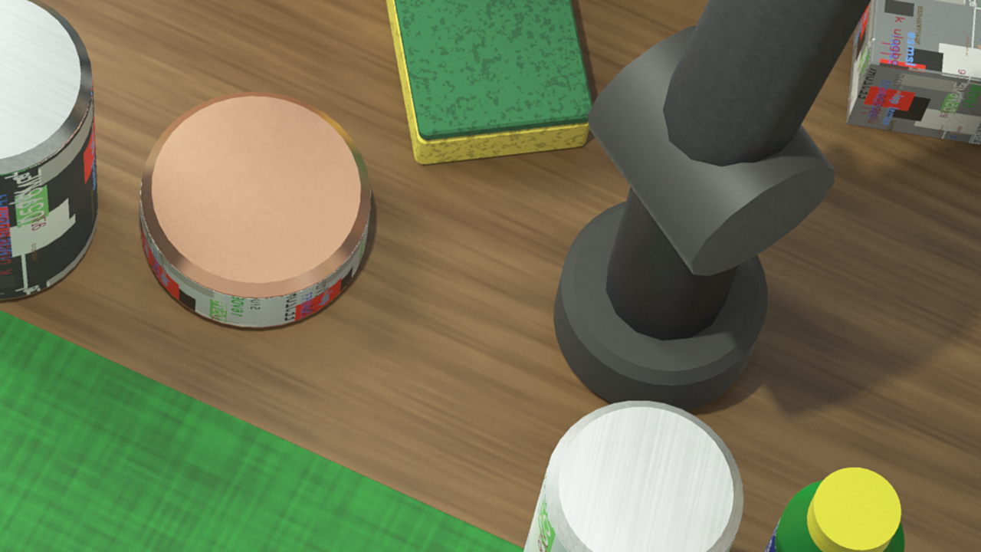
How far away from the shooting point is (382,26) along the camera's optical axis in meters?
1.289

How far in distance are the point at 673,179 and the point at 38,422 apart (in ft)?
0.878

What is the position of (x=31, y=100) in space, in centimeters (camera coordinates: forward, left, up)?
(113.8, 15.9, 6.0)

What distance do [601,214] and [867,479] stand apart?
16.2 centimetres

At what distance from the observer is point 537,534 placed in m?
1.109

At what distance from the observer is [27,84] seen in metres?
1.141

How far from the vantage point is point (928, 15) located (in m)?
1.255

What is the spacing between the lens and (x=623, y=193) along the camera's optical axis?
126.8 cm

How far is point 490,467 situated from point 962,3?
25.4 cm

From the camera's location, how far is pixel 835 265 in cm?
126.3

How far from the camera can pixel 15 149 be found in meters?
1.130

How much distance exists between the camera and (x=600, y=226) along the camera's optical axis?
4.007 ft

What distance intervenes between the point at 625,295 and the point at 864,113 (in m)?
0.149

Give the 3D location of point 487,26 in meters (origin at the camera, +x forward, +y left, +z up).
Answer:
(1.262, 0.001, 0.095)

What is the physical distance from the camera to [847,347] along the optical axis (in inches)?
49.14

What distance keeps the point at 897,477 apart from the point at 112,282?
0.302 metres

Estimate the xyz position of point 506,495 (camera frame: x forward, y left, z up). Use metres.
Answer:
(1.210, -0.006, -0.081)

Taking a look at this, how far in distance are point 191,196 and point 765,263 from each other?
0.728 ft
